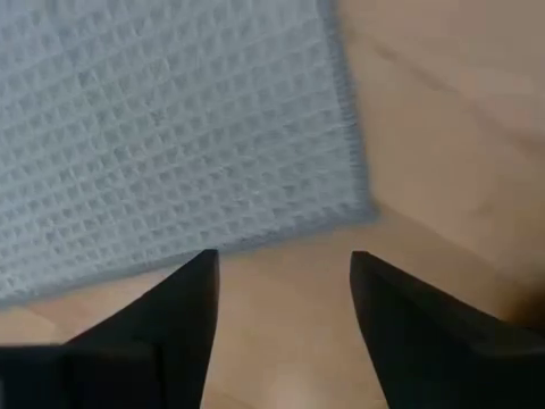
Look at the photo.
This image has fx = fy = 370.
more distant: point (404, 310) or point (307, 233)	point (307, 233)
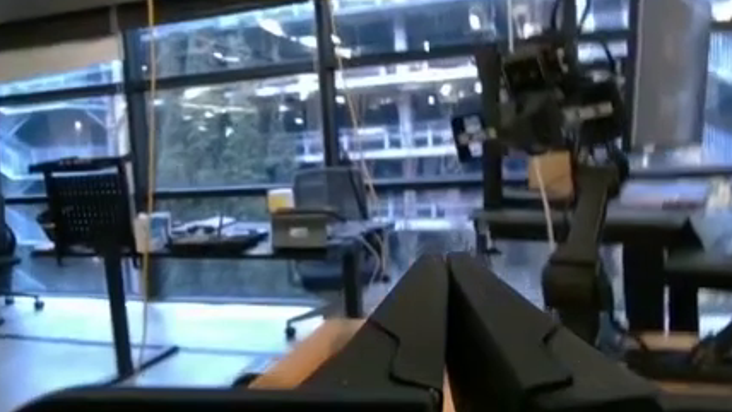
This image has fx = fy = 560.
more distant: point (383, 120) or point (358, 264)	point (383, 120)
